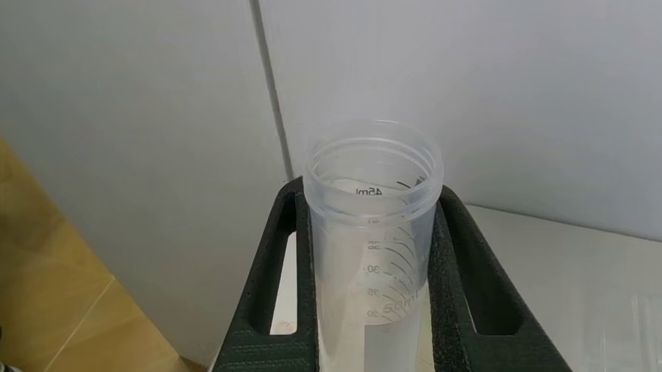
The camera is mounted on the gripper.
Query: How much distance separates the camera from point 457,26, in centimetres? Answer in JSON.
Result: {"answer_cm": 26.5}
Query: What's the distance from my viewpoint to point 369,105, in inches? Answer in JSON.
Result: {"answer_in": 12.9}
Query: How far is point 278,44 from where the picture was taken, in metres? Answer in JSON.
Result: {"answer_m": 0.324}
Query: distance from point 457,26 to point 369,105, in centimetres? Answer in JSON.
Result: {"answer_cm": 8.4}
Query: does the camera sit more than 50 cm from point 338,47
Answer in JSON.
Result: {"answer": false}
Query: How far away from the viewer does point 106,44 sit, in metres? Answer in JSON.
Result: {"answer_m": 0.412}
